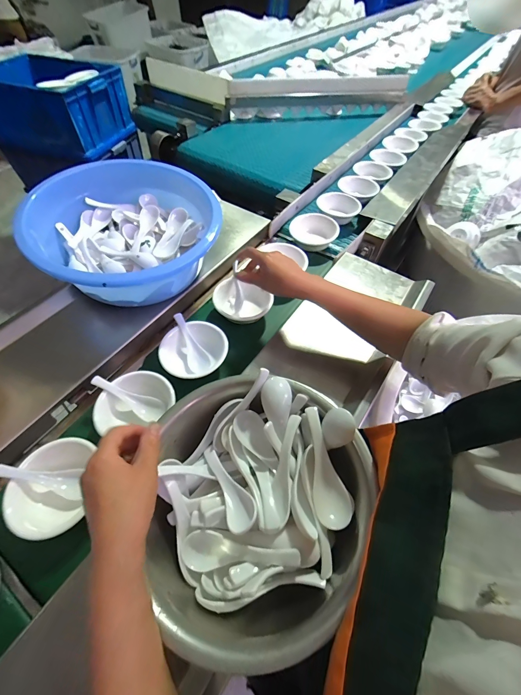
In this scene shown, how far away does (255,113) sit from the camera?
1.141 m

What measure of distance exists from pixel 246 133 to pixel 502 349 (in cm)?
121.0

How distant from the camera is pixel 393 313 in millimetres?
433

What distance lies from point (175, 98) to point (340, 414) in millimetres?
1520

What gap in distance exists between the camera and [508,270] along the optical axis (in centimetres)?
85.8

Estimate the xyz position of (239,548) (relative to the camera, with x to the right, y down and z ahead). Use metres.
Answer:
(-0.021, 0.199, 0.293)

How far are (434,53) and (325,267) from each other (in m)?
2.134

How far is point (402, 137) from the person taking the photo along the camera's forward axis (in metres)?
0.988

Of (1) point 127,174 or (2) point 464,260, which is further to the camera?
(2) point 464,260

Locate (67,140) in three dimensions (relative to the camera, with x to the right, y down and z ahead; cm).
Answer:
(-82.3, -88.2, 126.3)

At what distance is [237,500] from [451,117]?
5.121 feet

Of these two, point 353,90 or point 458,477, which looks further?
point 353,90

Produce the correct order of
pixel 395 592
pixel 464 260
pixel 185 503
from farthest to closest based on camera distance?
pixel 464 260, pixel 185 503, pixel 395 592

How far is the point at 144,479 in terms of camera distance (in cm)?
27.2

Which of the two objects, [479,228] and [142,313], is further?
[479,228]

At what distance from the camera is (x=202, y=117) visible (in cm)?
120.0

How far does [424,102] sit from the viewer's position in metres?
1.193

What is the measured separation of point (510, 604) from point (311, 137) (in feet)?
4.843

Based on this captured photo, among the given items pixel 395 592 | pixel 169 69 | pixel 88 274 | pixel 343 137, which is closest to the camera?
pixel 395 592

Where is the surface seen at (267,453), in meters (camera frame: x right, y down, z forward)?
(0.008, 0.124, 0.346)

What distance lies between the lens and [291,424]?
1.115 feet

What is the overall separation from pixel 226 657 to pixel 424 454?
0.214 m

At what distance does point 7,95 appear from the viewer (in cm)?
117.2
